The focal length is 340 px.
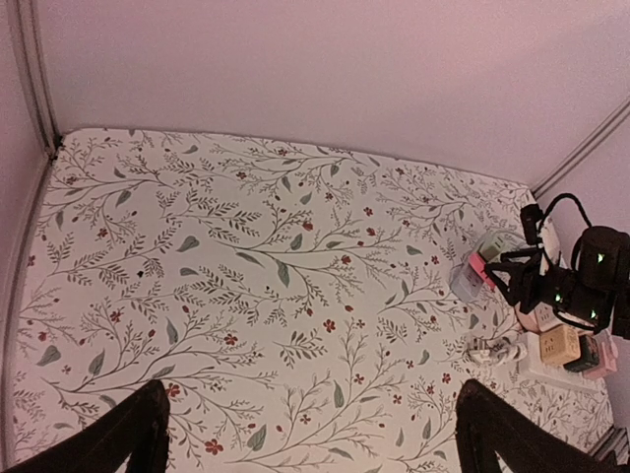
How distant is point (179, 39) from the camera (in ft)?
1.219

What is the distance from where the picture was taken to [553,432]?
17.17 inches

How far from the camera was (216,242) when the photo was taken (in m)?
0.429

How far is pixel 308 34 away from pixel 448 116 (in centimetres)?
32.0

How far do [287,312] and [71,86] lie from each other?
0.456m

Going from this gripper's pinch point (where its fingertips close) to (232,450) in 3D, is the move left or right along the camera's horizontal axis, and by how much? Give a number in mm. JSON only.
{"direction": "left", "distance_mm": 85}

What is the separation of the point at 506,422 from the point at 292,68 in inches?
19.03

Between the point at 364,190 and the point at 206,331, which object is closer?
the point at 206,331

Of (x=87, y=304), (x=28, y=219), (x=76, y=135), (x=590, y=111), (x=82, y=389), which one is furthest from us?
(x=590, y=111)

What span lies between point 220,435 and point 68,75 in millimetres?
514

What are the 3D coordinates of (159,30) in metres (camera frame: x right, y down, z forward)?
(-0.197, -0.261, 0.351)

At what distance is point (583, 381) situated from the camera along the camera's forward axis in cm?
48.8

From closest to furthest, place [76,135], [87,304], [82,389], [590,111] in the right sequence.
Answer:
[82,389], [87,304], [76,135], [590,111]

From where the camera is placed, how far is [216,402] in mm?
326

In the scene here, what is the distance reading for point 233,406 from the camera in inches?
13.01

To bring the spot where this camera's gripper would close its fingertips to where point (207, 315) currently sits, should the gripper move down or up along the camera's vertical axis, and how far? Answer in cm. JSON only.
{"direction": "down", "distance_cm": 4.6}

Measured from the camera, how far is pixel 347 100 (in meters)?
0.517

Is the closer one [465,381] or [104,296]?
[104,296]

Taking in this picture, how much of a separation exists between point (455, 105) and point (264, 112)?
1.138 feet

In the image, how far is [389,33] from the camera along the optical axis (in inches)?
16.28

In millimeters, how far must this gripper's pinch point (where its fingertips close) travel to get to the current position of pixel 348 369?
332

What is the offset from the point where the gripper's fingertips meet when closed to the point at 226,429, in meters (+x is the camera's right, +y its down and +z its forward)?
(-0.092, 0.161, 0.221)

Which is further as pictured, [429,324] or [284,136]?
[284,136]

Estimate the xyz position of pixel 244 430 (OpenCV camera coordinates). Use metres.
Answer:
(-0.073, 0.217, 0.320)

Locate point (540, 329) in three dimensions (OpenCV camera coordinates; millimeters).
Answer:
(422, 179, 501)

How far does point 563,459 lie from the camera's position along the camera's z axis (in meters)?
0.046

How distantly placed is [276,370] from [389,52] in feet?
1.518
